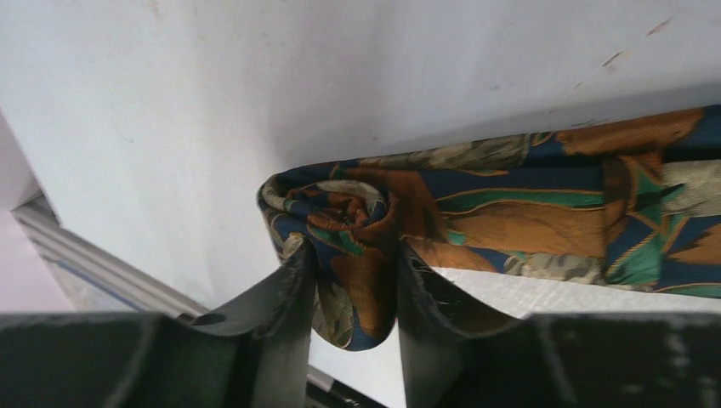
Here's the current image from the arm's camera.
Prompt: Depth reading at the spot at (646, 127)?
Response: 0.099 meters

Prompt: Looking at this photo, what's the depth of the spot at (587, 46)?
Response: 0.101 meters

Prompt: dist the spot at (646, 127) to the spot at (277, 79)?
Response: 0.127 meters

